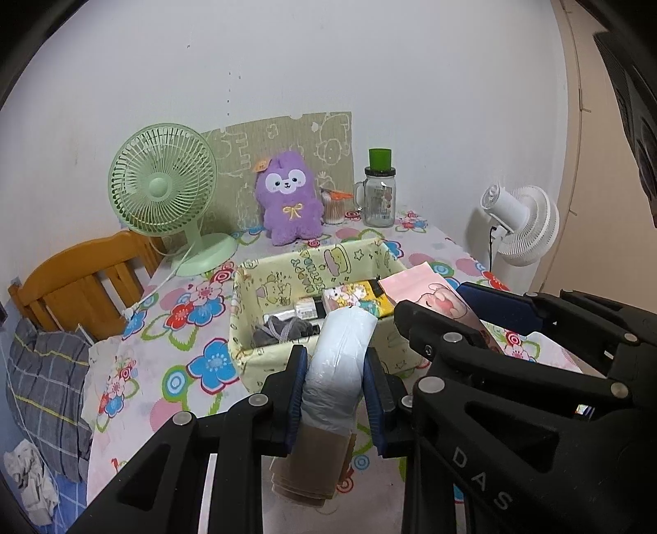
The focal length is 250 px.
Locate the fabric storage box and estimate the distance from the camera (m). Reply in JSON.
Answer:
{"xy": [263, 357], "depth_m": 0.194}

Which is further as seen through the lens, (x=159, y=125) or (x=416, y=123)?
(x=416, y=123)

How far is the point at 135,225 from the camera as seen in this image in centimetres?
35.8

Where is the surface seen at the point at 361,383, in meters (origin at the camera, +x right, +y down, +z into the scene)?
(0.013, 0.043, 0.106)

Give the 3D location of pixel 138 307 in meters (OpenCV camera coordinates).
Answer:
(-0.396, 0.042, 0.407)

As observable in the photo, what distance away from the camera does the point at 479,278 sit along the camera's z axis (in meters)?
0.408

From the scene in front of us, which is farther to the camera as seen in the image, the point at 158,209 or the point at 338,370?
the point at 158,209

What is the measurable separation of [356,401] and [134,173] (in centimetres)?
46.6

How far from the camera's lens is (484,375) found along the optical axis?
0.202 feet

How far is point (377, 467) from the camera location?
19.3 centimetres

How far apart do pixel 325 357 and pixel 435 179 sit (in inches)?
29.70

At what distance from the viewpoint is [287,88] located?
1.504ft

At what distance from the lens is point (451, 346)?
0.246 ft

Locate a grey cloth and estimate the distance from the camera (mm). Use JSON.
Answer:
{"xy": [283, 331], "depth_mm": 233}

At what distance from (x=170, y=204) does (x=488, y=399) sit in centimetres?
47.3

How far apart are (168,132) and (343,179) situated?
0.455 meters

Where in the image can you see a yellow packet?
(361, 300)

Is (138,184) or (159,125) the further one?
(138,184)

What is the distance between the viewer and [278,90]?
45.6 centimetres

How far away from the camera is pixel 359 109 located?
0.525m
